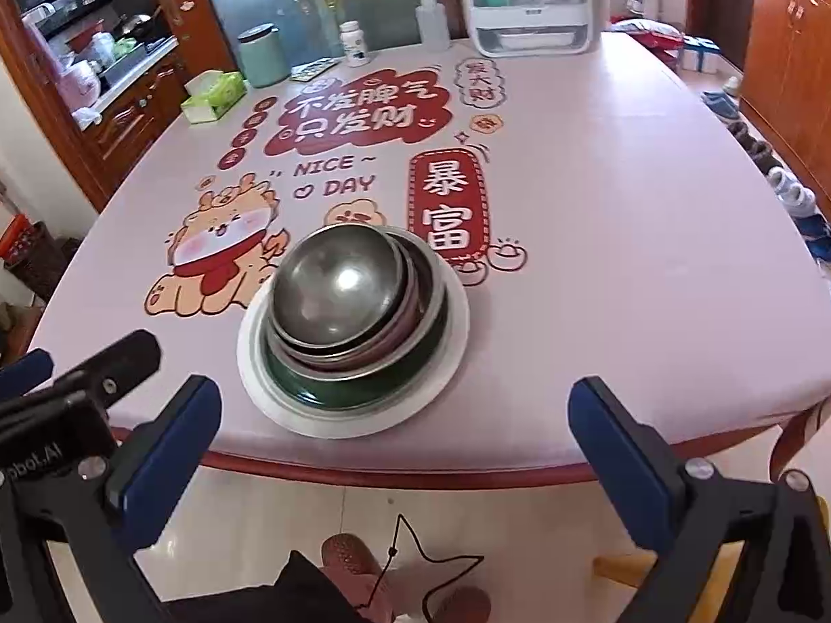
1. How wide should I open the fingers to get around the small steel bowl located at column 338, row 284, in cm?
11.3 centimetres or so.
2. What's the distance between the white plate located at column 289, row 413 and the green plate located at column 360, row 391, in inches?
It's about 3.4 inches.
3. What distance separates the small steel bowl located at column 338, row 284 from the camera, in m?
Somewhere near 0.314 metres.
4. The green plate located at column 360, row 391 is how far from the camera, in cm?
Somewhere near 29.0 centimetres.
